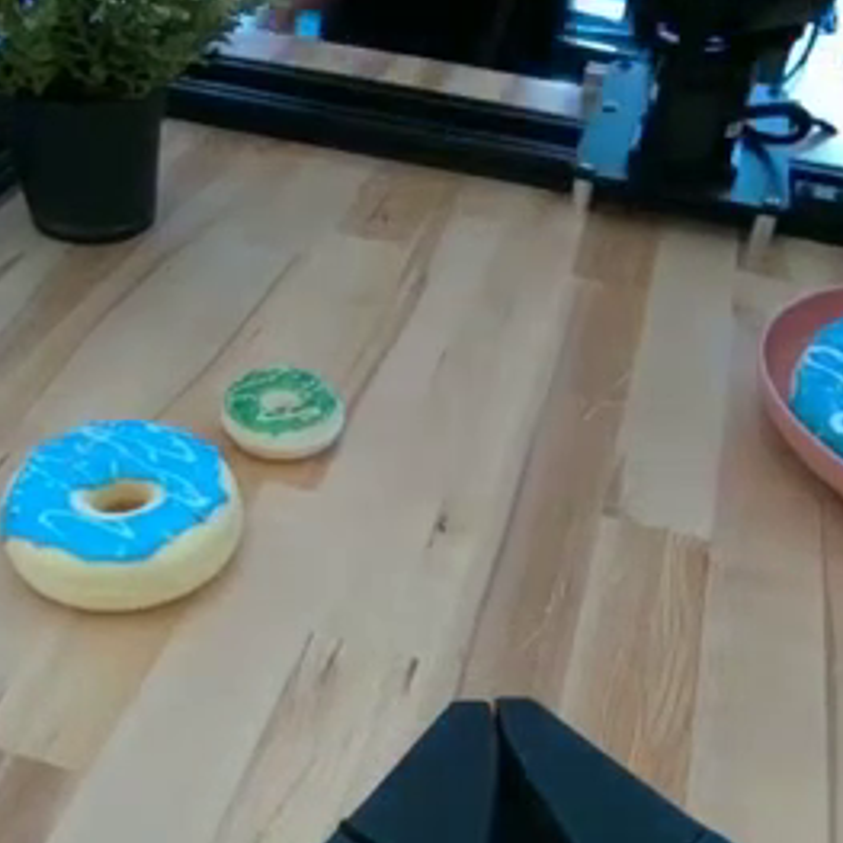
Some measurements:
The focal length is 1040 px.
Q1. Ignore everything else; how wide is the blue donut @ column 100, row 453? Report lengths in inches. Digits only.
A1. 3.1

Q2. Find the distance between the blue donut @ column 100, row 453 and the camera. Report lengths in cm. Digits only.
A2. 38.1

